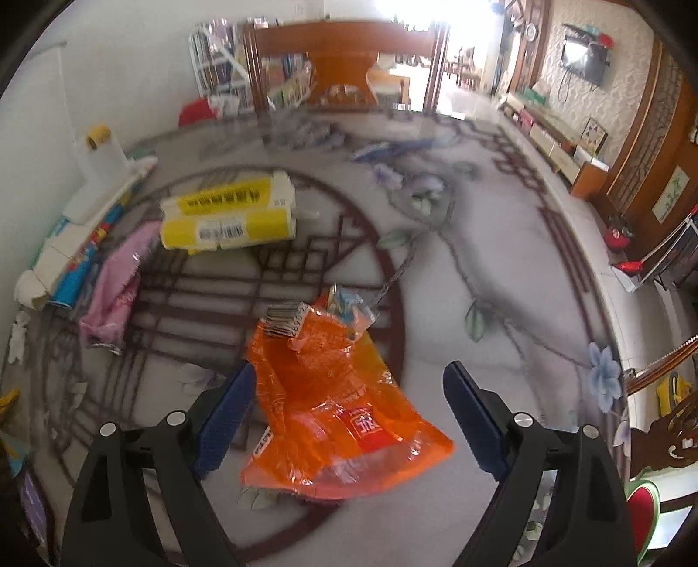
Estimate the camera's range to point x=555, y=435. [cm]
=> I'd estimate 5.7 centimetres.
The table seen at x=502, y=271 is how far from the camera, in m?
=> The camera is 0.209 metres from the table seen at x=502, y=271.
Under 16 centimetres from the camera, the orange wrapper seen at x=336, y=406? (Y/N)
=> Y
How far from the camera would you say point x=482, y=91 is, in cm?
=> About 303.2 centimetres.
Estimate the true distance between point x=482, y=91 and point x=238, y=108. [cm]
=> Around 435.3 centimetres.
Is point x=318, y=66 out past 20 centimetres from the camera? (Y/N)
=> Y
